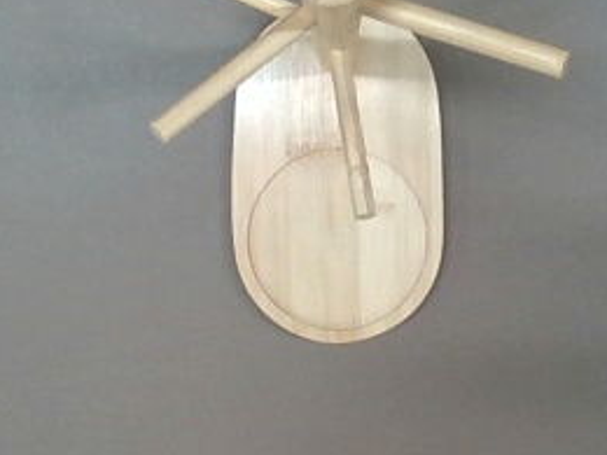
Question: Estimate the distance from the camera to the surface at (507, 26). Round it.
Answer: Somewhere near 0.59 metres.

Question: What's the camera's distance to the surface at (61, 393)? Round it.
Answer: About 0.62 metres from the camera.

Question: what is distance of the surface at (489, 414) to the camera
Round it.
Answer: About 0.61 metres.

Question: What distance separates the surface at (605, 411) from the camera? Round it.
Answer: Around 0.61 metres.

